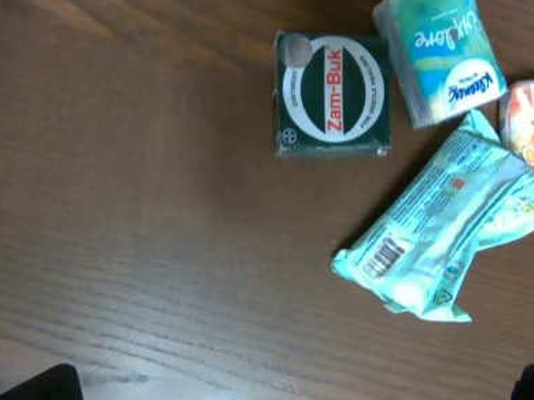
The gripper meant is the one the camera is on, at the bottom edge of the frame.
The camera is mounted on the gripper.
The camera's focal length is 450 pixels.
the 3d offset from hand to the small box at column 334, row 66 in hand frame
right: 0.020 m / up: 0.047 m / forward: 0.182 m
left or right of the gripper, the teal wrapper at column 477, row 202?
right
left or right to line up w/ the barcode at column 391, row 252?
right
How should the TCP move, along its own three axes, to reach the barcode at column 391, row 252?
right: 0.053 m / down: 0.044 m / forward: 0.144 m
